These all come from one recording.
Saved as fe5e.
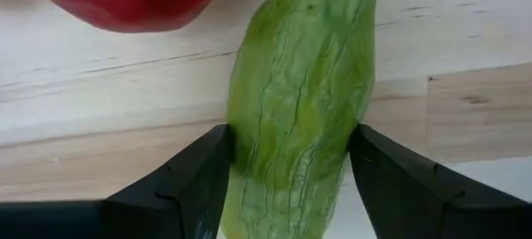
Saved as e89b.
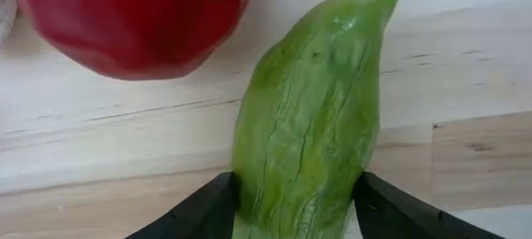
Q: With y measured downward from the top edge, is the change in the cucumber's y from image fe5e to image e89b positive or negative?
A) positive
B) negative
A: A)
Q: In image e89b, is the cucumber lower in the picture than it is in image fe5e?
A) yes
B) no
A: A)
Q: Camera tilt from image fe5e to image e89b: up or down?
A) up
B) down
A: A)
